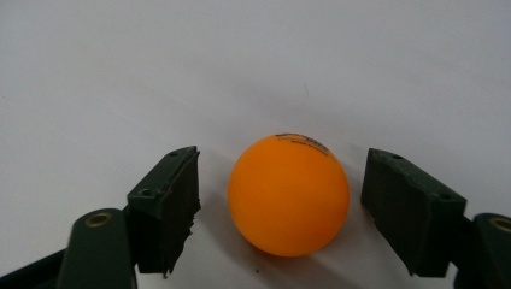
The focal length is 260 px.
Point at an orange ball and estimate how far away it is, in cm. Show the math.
Position in the image: (288, 194)
Edge pixels: (288, 134), (288, 257)
Apparent size = 257 - 134 = 123 px
Actual size: about 4.0 cm
Distance = focal length * actual size / apparent size = 260 * 4.0 / 123 = 8.5 cm
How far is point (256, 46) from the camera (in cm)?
14.6
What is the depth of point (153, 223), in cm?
6.4
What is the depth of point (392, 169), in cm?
7.5
